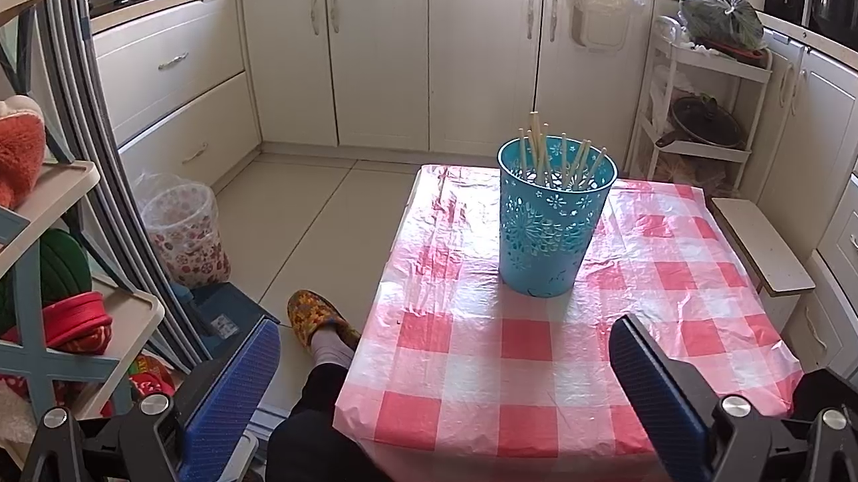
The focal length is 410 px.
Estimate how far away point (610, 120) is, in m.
1.34
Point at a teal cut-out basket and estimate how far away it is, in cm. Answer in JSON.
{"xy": [546, 225], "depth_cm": 41.3}
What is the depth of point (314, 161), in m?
1.67
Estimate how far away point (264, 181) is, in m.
1.53
